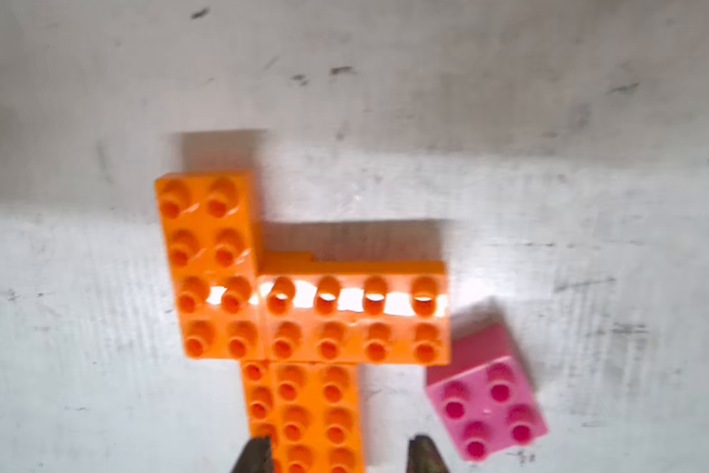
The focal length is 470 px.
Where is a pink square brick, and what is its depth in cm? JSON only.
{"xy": [480, 394], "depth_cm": 16.1}
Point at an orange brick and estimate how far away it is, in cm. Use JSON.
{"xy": [339, 311], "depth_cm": 15.6}
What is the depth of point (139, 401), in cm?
20.4
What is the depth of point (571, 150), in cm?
15.7
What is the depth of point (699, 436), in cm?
17.6
